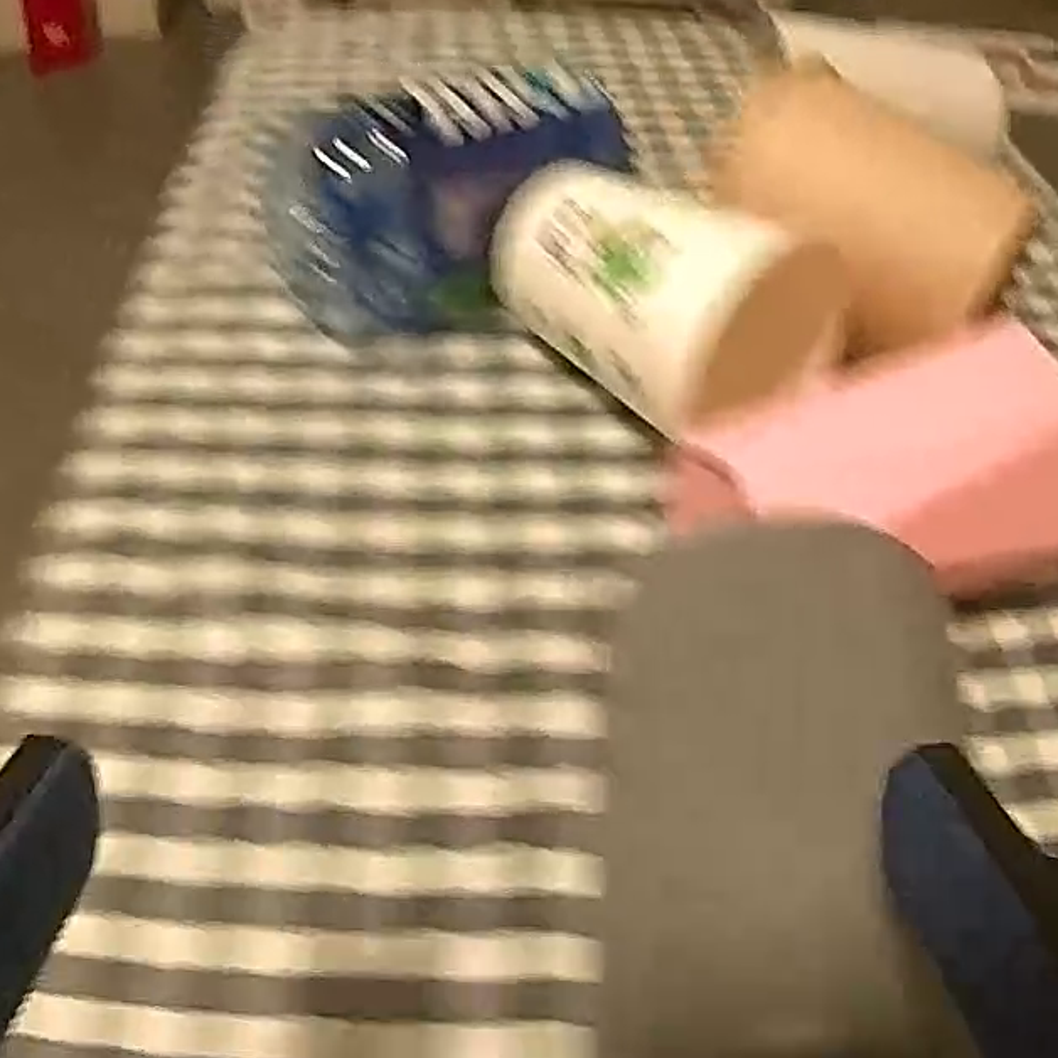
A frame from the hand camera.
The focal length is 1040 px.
If the brown paper cup seen at column 932, row 226 is nudged a bit to the right in the camera view, does the horizontal gap between it and the white cup seen at column 689, row 310 shrink? -> no
Which vertical rule-of-thirds line is the brown paper cup seen at column 932, row 226 farther from: right or left? -> left
